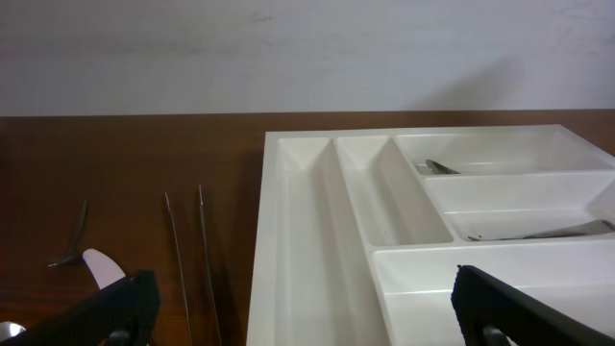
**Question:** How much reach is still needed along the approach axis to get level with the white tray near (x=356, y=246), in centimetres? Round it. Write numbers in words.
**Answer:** Sixteen centimetres

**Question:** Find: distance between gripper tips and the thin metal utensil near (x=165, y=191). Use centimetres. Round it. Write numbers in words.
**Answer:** Thirty-five centimetres

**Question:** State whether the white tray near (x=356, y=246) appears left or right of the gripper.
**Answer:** Right

